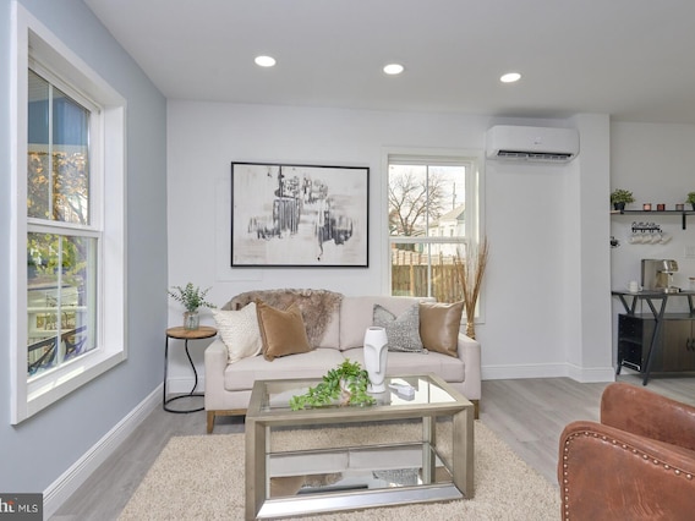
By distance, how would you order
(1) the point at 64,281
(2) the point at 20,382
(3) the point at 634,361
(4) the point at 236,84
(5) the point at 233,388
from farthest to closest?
(3) the point at 634,361 > (4) the point at 236,84 > (5) the point at 233,388 > (1) the point at 64,281 > (2) the point at 20,382

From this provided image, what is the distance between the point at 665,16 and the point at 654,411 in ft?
7.42

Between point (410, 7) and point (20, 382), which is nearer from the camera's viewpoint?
point (20, 382)

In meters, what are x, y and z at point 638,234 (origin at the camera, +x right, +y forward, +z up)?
(3.06, 4.17, 0.28)

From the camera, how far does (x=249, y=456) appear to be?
5.75 feet

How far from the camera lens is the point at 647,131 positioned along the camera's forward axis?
4.25 m

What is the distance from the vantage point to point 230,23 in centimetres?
242

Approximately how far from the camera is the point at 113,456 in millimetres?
2409

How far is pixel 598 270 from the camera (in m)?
3.93

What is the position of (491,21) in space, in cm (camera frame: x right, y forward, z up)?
(86, 238, 144)

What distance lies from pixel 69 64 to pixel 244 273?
203 centimetres

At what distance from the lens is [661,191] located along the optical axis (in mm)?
4268

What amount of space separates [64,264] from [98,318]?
20.1 inches

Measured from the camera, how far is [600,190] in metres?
3.92

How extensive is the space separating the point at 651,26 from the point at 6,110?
136 inches

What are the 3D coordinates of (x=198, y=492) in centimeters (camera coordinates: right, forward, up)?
(-75, 201, -117)

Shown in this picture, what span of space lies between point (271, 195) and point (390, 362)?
186 cm

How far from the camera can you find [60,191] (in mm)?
2211

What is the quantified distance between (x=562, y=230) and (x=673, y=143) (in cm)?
163

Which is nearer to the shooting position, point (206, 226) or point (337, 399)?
point (337, 399)

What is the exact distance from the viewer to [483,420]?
295 centimetres

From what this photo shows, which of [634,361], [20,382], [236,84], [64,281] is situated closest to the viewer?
[20,382]

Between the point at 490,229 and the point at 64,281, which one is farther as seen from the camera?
the point at 490,229
